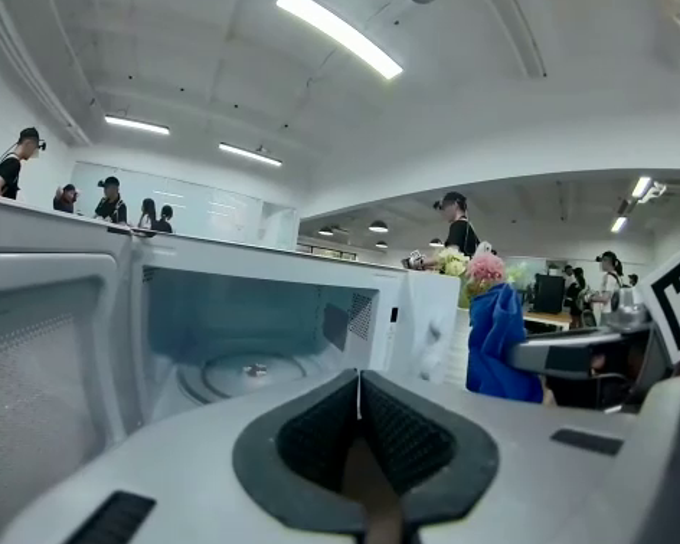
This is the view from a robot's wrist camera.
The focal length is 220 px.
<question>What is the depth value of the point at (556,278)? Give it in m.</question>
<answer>2.00 meters</answer>
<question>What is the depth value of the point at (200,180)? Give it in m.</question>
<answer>4.05 meters</answer>
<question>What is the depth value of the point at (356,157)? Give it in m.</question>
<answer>3.78 meters</answer>
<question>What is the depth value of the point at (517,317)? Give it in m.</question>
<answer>0.15 meters</answer>
